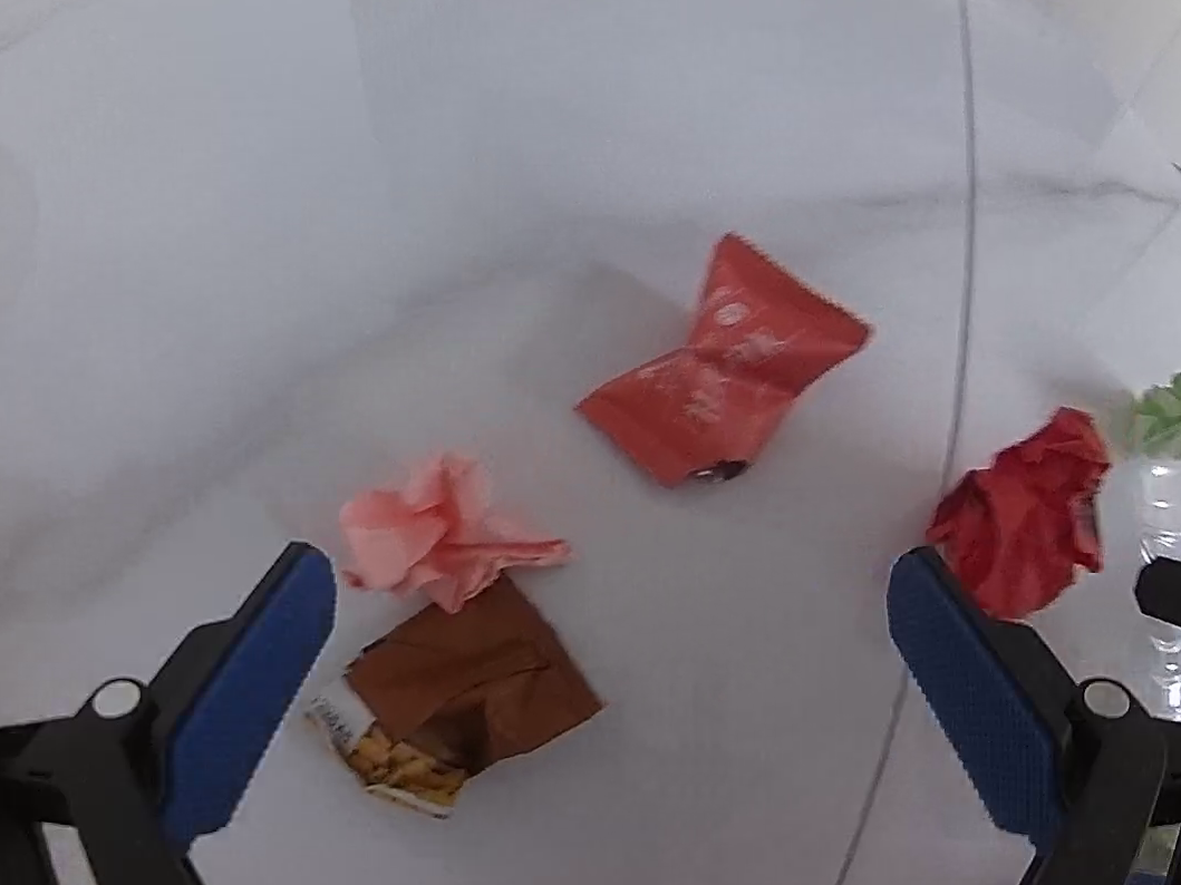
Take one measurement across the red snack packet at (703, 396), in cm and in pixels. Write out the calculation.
True size ≈ 7.4 cm
Edge pixels: (640, 470), (801, 282)
Size in pixels = √((801 - 640)² + (470 - 282)²) = 248 px
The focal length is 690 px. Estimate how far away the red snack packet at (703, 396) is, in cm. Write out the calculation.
Depth = focal length × true size / size in pixels = 690 × 7.4 / 248 = 20.6 cm
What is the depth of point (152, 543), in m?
0.168
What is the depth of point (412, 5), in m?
0.309
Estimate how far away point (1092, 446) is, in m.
0.158
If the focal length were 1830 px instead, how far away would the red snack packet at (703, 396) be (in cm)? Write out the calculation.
Depth = focal length × true size / size in pixels = 1830 × 7.4 / 248 = 54.6 cm
